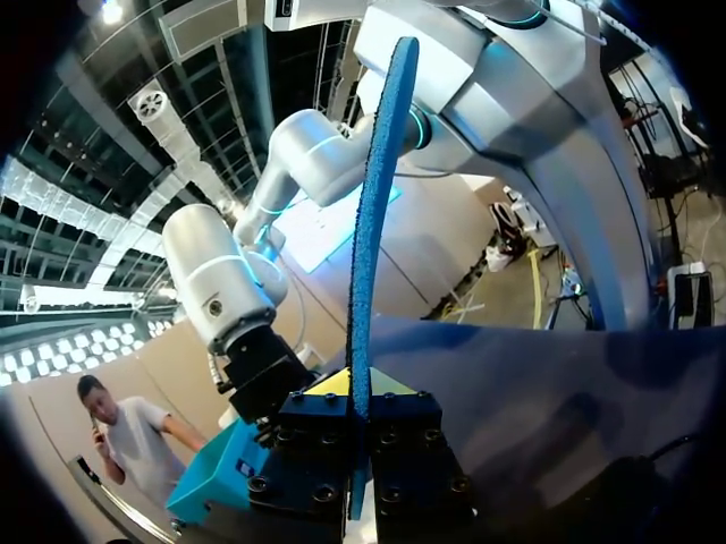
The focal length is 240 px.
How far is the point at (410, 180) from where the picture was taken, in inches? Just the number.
94.2

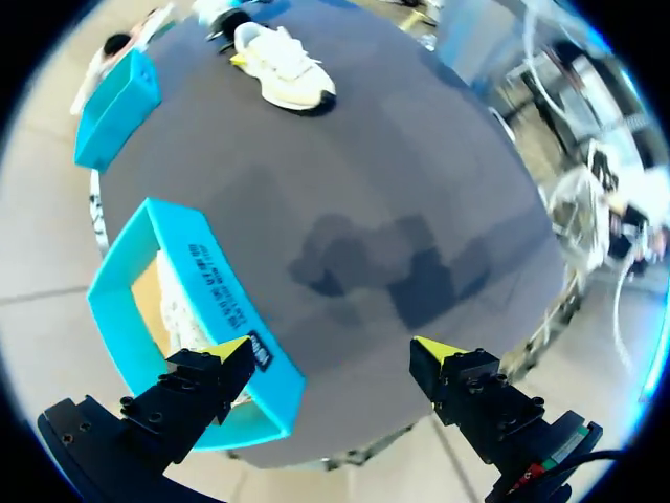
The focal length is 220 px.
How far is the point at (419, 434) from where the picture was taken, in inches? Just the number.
36.8

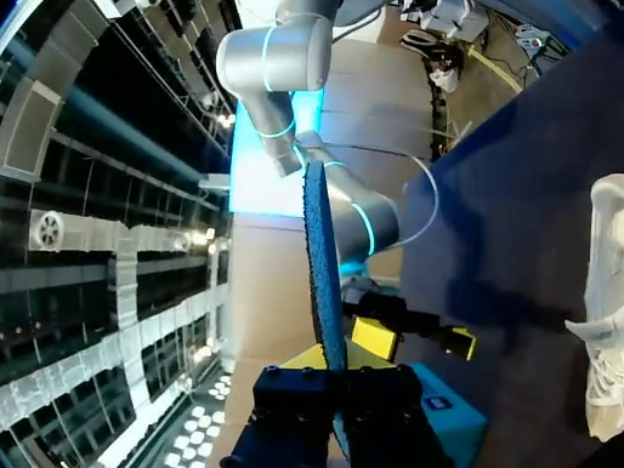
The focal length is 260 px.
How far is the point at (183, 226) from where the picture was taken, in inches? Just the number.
232.1

